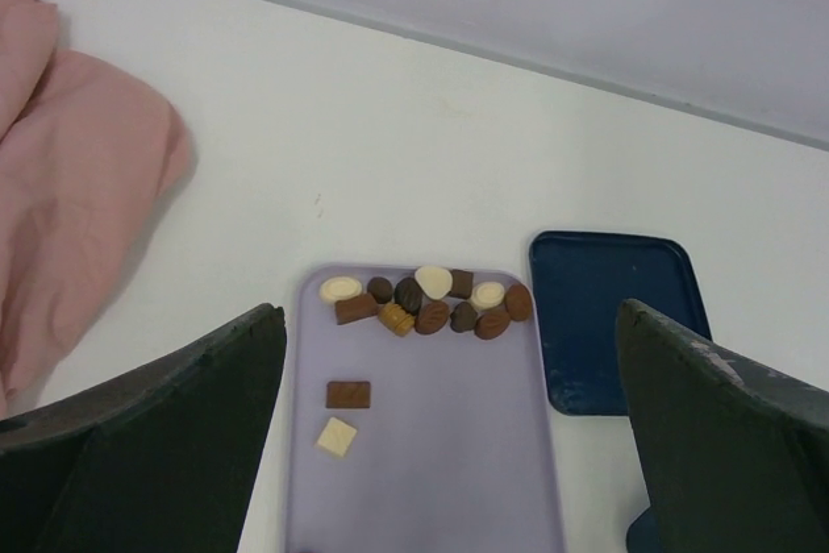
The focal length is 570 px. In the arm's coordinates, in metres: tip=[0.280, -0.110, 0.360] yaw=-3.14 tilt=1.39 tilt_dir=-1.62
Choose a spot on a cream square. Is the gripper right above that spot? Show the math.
Cream square: pixel (337, 437)
Spot straight below the gripper: (336, 471)
Gap right in the picture ≈ -0.002 m
Gap up in the picture ≈ 0.024 m
Picture right, in the arm's axes = (cos(yaw), sin(yaw)) = (cos(-3.14), sin(-3.14)) = (-1.000, -0.002)
Picture up, in the arm's axes = (-sin(yaw), cos(yaw)) = (0.002, -1.000)
Move = gap right · picture right + gap up · picture up = -0.002 · (-1.000, -0.002) + 0.024 · (0.002, -1.000) = (0.002, -0.024) m
Goal = tip + move = (0.280, -0.110) + (0.002, -0.024) = (0.282, -0.134) m
Distance to move = √(0.002² + (-0.024)²) = 0.024 m
Lined up (within 0.02 m)? 0.024 ≥ 0.02, so no
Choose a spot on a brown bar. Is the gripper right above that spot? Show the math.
Brown bar: pixel (348, 393)
Spot straight below the gripper: (336, 471)
Gap right in the picture ≈ 0.003 m
Gap up in the picture ≈ 0.059 m
Picture right, in the arm's axes = (cos(yaw), sin(yaw)) = (cos(-3.14), sin(-3.14)) = (-1.000, -0.002)
Picture up, in the arm's axes = (-sin(yaw), cos(yaw)) = (0.002, -1.000)
Move = gap right · picture right + gap up · picture up = 0.003 · (-1.000, -0.002) + 0.059 · (0.002, -1.000) = (-0.003, -0.059) m
Goal = tip + move = (0.280, -0.110) + (-0.003, -0.059) = (0.277, -0.169) m
Distance to move = √((-0.003)² + (-0.059)²) = 0.059 m
Lined up (within 0.02 m)? 0.059 ≥ 0.02, so no
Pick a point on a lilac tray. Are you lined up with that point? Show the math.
Lilac tray: pixel (437, 490)
Spot straight below the gripper: (336, 471)
Gap right in the picture ≈ 0.082 m
Gap up in the picture ≈ -0.011 m
Picture right, in the arm's axes = (cos(yaw), sin(yaw)) = (cos(-3.14), sin(-3.14)) = (-1.000, -0.002)
Picture up, in the arm's axes = (-sin(yaw), cos(yaw)) = (0.002, -1.000)
Move = gap right · picture right + gap up · picture up = 0.082 · (-1.000, -0.002) + (-0.011) · (0.002, -1.000) = (-0.082, 0.011) m
Goal = tip + move = (0.280, -0.110) + (-0.082, 0.011) = (0.198, -0.099) m
Distance to move = √((-0.082)² + 0.011²) = 0.083 m
Lined up (within 0.02 m)? 0.083 ≥ 0.02, so no
